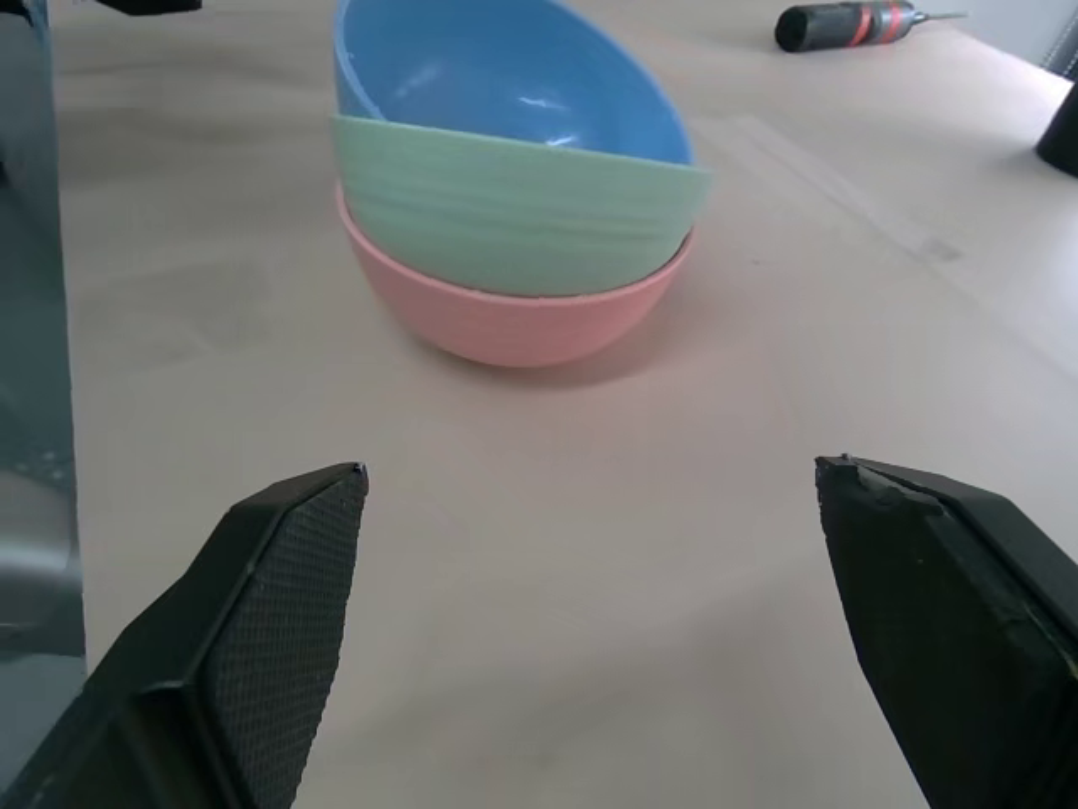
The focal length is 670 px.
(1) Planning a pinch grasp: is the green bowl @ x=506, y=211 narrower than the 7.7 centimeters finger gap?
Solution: Yes
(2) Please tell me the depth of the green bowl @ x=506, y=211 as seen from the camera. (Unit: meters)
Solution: 0.186 meters
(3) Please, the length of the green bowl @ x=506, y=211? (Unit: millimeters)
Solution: 107 millimeters
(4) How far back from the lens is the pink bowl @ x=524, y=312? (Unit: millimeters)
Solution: 206 millimeters
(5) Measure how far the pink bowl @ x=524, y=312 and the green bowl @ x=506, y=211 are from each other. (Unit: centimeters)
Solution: 3.3 centimeters
